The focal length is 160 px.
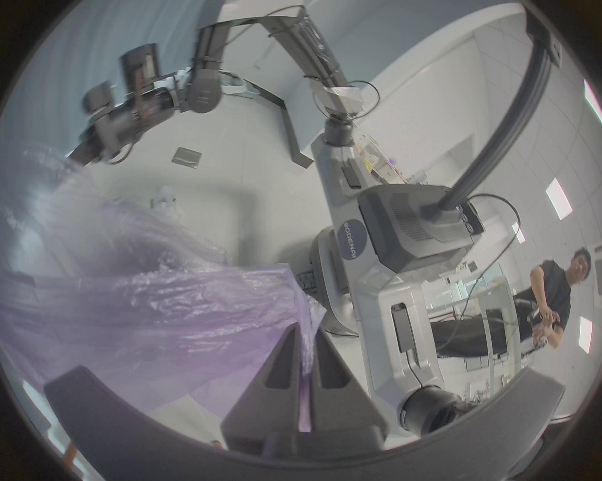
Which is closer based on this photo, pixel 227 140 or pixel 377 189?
pixel 377 189

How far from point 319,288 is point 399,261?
1.050ft

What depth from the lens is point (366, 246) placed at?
0.27 m

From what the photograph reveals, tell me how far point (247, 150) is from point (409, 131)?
87.29 inches

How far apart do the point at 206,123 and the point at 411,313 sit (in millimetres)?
1259

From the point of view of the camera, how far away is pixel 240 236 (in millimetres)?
618

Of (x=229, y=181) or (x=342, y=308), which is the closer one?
(x=342, y=308)

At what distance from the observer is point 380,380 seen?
0.20m

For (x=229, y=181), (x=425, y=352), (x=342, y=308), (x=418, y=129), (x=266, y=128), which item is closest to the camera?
(x=425, y=352)

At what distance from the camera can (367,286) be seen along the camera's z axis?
0.881ft

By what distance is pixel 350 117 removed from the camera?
0.34m

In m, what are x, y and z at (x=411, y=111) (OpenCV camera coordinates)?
(1.384, -1.617, 1.445)

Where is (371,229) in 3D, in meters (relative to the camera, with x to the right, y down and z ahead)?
(0.120, -0.019, 0.262)

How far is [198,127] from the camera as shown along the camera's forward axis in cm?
73.6

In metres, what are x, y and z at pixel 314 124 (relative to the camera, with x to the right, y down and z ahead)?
(0.099, -0.827, 1.003)

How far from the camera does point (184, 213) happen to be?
1.691ft

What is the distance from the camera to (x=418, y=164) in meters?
2.25

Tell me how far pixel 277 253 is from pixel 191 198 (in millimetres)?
419

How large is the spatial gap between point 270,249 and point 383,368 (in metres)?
0.56

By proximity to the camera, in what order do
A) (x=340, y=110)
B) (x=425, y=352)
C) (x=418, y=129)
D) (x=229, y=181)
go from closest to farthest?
(x=425, y=352)
(x=340, y=110)
(x=229, y=181)
(x=418, y=129)

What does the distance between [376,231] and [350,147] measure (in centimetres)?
30.7

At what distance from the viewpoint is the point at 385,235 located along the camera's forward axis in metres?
0.24

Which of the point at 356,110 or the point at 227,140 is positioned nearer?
the point at 356,110
